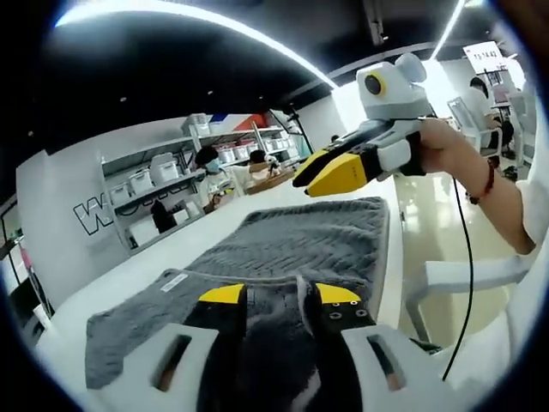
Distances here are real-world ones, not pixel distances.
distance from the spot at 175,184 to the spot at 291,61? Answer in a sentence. The straight-line distance between the spot at 175,184 and the spot at 291,61 is 325 cm.
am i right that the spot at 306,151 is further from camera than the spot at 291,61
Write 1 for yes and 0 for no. 0
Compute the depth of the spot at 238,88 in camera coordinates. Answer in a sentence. In camera coordinates, the spot at 238,88 has a depth of 314 cm.
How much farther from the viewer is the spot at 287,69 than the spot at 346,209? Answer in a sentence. The spot at 287,69 sits deeper in the scene than the spot at 346,209, by 285 cm.
